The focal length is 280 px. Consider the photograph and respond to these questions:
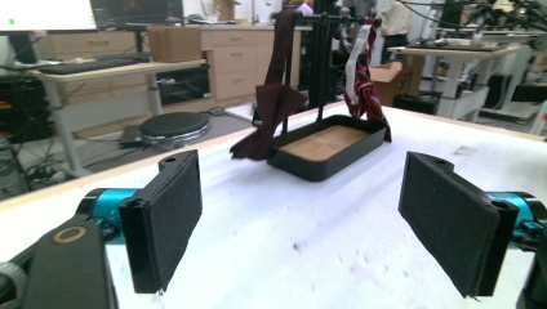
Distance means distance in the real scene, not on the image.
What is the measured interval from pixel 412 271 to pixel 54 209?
0.351m

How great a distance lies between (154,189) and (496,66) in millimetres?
3789

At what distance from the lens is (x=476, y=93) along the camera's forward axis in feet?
7.123

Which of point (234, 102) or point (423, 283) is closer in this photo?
point (423, 283)

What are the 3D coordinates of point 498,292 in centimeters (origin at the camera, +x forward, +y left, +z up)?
(20.3, -16.4, -10.1)

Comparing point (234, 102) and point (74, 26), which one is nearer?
point (74, 26)

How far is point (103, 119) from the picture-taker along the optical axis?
1.685 metres

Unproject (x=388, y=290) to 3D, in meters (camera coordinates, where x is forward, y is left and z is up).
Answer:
(0.205, -0.085, -0.100)

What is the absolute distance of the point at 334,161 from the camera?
35.4 centimetres

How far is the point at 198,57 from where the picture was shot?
1654 mm

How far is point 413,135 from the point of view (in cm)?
50.0

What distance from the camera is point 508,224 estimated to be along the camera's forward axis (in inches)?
2.46

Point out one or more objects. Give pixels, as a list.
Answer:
- dark maroon tie (274, 102)

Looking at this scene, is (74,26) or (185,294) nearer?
(185,294)

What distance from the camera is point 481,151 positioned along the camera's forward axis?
0.438 metres

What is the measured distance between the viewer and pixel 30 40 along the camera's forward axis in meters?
1.304

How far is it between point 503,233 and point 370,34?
0.417 m

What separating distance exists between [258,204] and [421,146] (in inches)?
12.02
